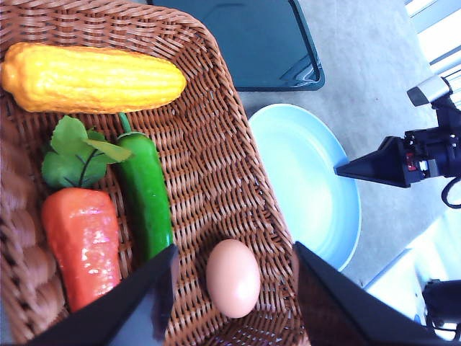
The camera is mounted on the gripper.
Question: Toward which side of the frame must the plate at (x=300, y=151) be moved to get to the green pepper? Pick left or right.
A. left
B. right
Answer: A

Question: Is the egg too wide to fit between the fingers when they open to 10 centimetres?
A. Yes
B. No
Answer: B

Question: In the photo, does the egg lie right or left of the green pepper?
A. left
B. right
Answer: B

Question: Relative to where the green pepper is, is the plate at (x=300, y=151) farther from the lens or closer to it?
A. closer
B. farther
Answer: B

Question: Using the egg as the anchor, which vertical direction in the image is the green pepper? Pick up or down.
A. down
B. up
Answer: B

